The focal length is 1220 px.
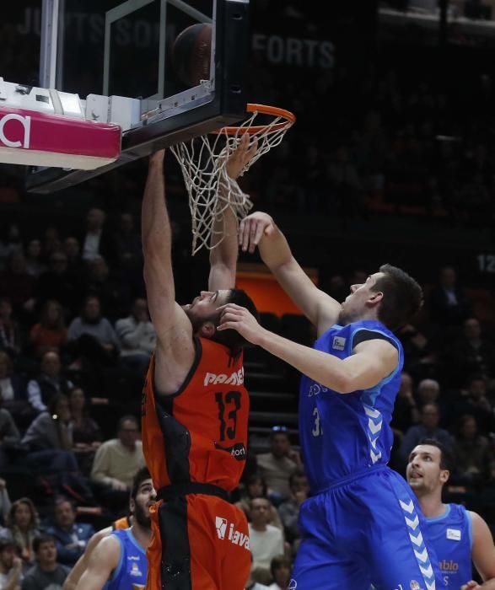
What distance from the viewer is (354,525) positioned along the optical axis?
18.2ft

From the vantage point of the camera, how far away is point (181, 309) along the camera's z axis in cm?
566

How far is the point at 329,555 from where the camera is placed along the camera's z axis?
18.3 ft

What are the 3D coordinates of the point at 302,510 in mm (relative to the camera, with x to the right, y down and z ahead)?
(259, 1018, 5781)

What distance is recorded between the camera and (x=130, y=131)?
521 centimetres

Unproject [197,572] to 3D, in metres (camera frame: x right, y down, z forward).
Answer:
(-0.22, 1.24, 5.47)

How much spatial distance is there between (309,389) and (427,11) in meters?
17.1

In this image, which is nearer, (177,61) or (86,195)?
(177,61)

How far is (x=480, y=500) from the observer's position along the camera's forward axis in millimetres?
12367

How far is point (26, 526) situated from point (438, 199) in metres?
10.1

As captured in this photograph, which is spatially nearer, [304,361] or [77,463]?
[304,361]

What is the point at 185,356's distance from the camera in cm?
561

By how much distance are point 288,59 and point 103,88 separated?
14.2 m

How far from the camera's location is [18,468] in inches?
437

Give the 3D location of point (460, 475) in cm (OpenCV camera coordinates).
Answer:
(224, 190, 1282)

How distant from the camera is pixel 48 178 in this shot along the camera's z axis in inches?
223

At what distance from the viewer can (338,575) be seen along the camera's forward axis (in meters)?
5.54

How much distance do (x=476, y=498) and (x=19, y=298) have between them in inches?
213

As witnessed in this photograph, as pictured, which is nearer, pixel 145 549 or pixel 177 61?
pixel 177 61

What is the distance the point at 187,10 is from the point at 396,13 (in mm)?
16824

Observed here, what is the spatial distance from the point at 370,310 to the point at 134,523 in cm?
194

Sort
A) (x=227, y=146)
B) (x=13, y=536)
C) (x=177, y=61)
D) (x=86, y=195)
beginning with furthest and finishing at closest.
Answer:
(x=86, y=195), (x=13, y=536), (x=227, y=146), (x=177, y=61)

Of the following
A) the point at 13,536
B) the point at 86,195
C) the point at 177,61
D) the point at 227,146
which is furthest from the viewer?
the point at 86,195
